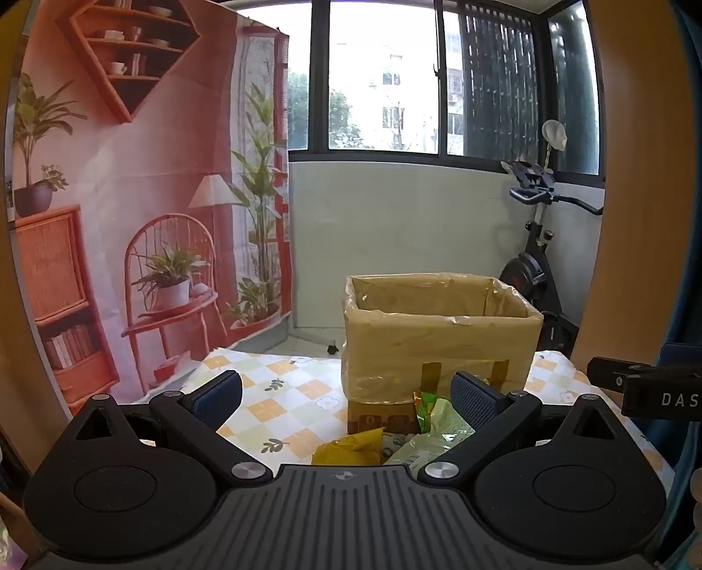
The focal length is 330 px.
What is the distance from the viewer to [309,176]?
5.431 feet

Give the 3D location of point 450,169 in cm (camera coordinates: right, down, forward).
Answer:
(56.2, -68.4, 161.4)

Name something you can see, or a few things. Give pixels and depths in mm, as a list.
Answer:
- yellow packet [351, 447]: 373 mm
- open cardboard box [439, 338]: 414 mm

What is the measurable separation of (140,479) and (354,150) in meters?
1.889

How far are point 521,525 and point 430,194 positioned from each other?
1.777 m

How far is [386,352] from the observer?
0.426 metres

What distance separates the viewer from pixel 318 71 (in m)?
1.565

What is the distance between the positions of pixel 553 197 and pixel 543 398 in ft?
3.664

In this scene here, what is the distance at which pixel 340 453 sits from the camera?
0.370 m

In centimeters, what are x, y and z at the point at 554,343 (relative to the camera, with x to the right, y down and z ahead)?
(85.0, 19.5, 112.8)

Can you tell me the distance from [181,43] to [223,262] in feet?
2.869

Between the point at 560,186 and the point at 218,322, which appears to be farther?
the point at 560,186

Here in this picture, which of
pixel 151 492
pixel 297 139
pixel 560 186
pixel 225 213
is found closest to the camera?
pixel 151 492

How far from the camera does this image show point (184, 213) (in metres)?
1.010

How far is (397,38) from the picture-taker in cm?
148.2

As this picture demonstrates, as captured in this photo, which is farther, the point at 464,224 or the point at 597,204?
the point at 464,224

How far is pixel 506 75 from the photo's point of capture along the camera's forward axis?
1.527 m

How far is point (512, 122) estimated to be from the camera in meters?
1.634
